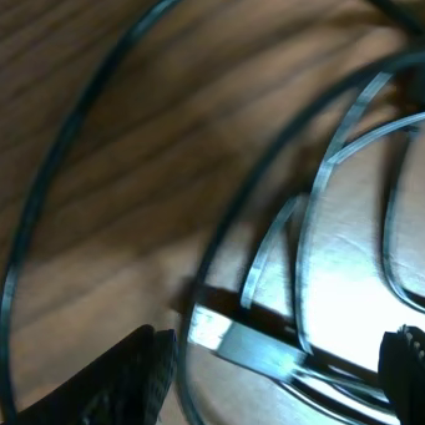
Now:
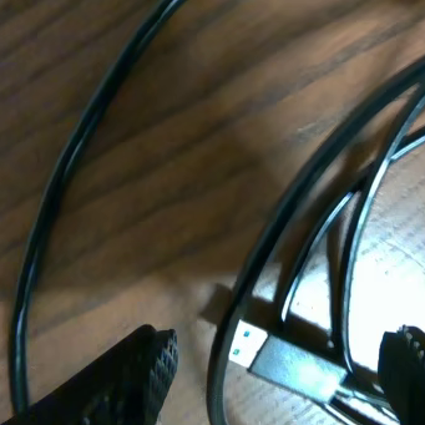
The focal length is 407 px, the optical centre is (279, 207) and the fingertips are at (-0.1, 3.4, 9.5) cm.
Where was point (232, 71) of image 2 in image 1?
[194, 87]
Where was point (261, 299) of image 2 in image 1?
[223, 289]
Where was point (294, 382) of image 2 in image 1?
[257, 363]
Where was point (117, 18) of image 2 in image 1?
[88, 44]
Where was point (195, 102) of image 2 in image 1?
[161, 115]
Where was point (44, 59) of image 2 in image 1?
[23, 80]
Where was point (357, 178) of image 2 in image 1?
[305, 179]
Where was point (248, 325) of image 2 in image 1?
[211, 311]
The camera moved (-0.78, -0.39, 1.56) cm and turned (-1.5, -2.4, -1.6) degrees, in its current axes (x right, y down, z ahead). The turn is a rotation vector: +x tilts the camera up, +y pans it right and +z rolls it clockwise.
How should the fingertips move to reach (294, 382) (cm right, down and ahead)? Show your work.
In image 1: (257, 363)
Lens distortion: small
Without the rotation = (257, 363) rotated by (1.5, 2.4, 1.6) degrees = (270, 350)
Parallax in y = 350 − 382 = -32 px
Pixels from centre = 350 − 207 = 143 px
Depth = (focal length × move down − pixels from centre × move ahead) / parallax = (407 × (-0.39) − 143 × 1.56) / (-32) = (-158.73 − 223.08) / (-32) = -381.81 / (-32) = 11.9 cm
Right of the camera = (x − centre x) × depth / focal length = (294 − 279) × 11.9 / 407 = 0.4 cm
Down from the camera = (y − centre y) × depth / focal length = (382 − 207) × 11.9 / 407 = 5.1 cm
Offset = (right, down, depth) − fingertips = (0.4, 5.1, 11.9) − (-0.1, 3.4, 9.5) = (0.5, 1.7, 2.4) cm
Would the fingertips close on that exact spot? no
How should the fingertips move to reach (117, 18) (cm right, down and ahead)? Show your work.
In image 1: (88, 44)
Lens distortion: small
Without the rotation = (88, 44) rotated by (1.5, 2.4, 1.6) degrees = (111, 30)
Parallax in y = 30 − 18 = 12 px
Pixels from centre = 30 − 207 = -177 px
Depth = (focal length × move down − pixels from centre × move ahead) / parallax = (407 × (-0.39) − (-177) × 1.56) / 12 = (-158.73 − (-276.12)) / 12 = 117.39 / 12 = 9.8 cm
Right of the camera = (x − centre x) × depth / focal length = (117 − 279) × 9.8 / 407 = -3.9 cm
Down from the camera = (y − centre y) × depth / focal length = (18 − 207) × 9.8 / 407 = -4.6 cm
Offset = (right, down, depth) − fingertips = (-3.9, -4.6, 9.8) − (-0.1, 3.4, 9.5) = (-3.8, -8.0, 0.3) cm
Would the fingertips close on that exact spot? no
